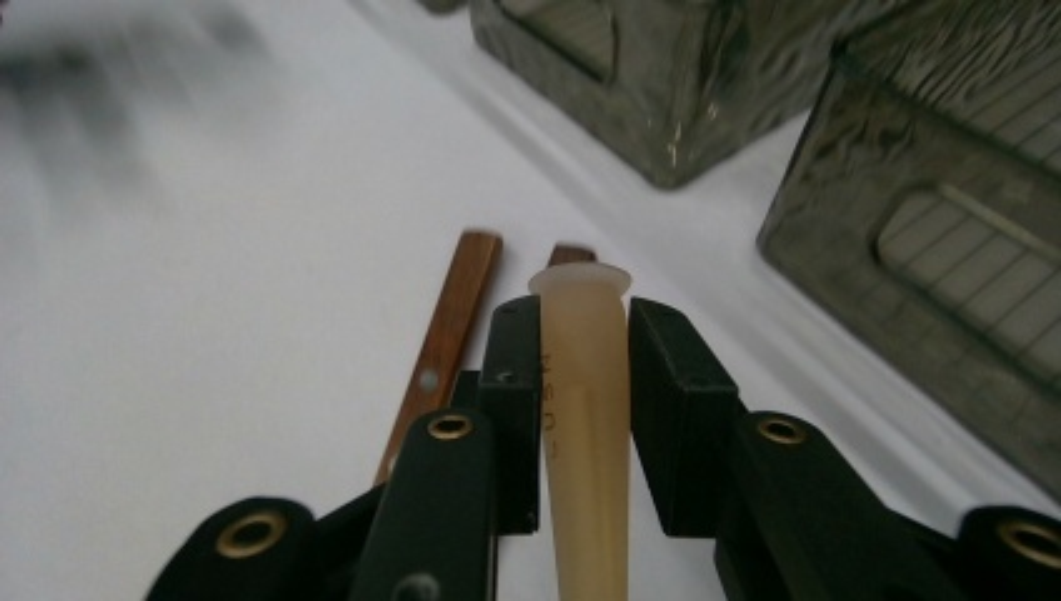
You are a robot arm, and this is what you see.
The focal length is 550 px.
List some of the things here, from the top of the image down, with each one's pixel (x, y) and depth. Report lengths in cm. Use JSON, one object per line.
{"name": "clear gray plastic bin", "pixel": [674, 88], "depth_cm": 17.8}
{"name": "clear gray plastic bin", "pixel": [919, 201], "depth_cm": 13.2}
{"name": "brown wooden handle", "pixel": [476, 254], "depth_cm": 19.2}
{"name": "brown wooden handle", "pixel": [564, 254], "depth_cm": 19.7}

